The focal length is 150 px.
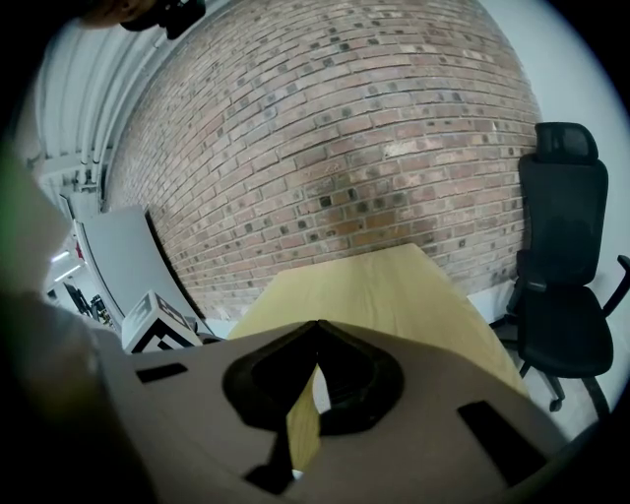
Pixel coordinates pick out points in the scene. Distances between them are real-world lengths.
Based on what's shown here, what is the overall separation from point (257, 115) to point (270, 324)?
0.760m

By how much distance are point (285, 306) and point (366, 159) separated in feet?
1.843

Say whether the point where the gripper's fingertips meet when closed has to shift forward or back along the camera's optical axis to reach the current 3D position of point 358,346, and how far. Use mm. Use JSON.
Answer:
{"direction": "back", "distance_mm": 38}

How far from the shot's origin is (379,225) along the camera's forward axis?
1.789ft

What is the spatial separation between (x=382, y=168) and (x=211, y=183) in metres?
0.773

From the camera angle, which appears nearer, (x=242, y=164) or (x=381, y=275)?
(x=381, y=275)

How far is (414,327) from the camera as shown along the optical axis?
8.89 inches

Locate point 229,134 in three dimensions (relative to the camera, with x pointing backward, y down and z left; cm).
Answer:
(-50.6, -50.2, 38.2)

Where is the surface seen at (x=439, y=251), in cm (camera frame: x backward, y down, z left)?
(-52.5, 1.7, -52.5)

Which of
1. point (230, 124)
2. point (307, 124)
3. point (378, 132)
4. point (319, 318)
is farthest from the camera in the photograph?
point (230, 124)

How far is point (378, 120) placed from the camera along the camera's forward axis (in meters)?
0.400

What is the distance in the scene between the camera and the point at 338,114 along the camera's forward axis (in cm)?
41.8

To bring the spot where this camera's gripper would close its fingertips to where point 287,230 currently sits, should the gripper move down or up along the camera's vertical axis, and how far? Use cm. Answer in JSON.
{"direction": "up", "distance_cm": 12.6}

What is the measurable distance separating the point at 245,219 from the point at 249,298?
51.3 centimetres

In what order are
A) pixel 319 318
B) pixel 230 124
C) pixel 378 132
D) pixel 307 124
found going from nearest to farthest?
pixel 319 318 < pixel 378 132 < pixel 307 124 < pixel 230 124

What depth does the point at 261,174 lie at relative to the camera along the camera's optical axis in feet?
1.825

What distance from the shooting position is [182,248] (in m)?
0.846

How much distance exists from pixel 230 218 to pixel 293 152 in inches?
17.01

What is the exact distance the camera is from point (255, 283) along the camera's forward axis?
795mm

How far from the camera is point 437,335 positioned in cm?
19.0

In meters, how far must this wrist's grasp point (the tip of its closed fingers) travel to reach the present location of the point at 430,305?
0.293

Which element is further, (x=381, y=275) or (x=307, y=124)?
(x=307, y=124)

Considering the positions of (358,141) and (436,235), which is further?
(436,235)

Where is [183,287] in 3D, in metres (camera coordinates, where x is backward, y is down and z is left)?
(-1.048, 0.364, 1.194)

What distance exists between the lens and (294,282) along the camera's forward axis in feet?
1.855

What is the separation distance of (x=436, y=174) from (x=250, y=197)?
0.756m

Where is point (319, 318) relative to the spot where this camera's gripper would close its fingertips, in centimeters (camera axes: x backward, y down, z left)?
(-23.4, 12.0, -1.5)
